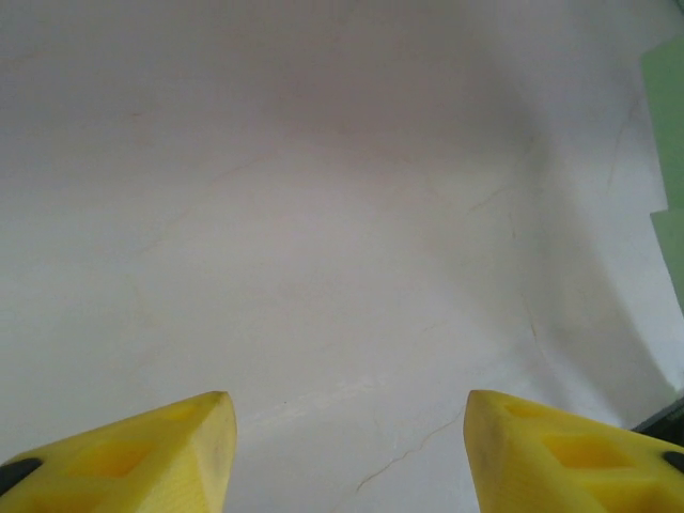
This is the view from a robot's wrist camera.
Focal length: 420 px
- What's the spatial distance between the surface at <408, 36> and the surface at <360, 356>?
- 0.198 metres
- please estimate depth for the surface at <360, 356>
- 0.245 metres
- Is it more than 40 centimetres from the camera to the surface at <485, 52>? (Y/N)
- N
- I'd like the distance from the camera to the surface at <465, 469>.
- 0.285 metres
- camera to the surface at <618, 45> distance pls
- 0.367 metres
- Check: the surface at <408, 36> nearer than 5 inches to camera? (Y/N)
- N
